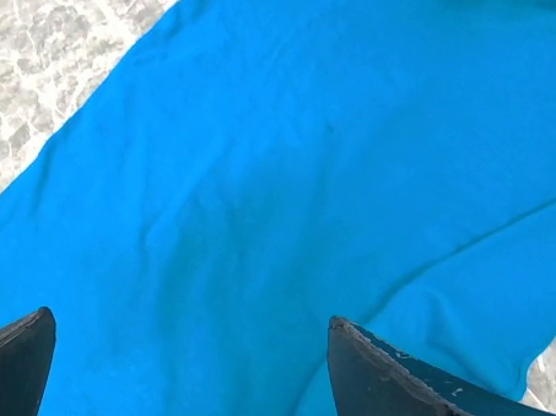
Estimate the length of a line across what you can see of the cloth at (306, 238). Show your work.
Physical span ≈ 34.5 cm
Opposite edges: (114, 70), (469, 380)
Apparent span = √((469 − 114)² + (380 − 70)²) = 471 px
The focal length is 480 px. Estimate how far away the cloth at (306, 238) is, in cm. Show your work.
Distance = focal length × physical span ÷ apparent span = 480 × 34.5 ÷ 471 = 35.2 cm
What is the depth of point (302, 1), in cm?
39.9
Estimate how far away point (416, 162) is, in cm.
35.9
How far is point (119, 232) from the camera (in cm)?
34.8
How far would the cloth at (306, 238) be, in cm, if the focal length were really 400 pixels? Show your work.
Distance = focal length × physical span ÷ apparent span = 400 × 34.5 ÷ 471 = 29.3 cm
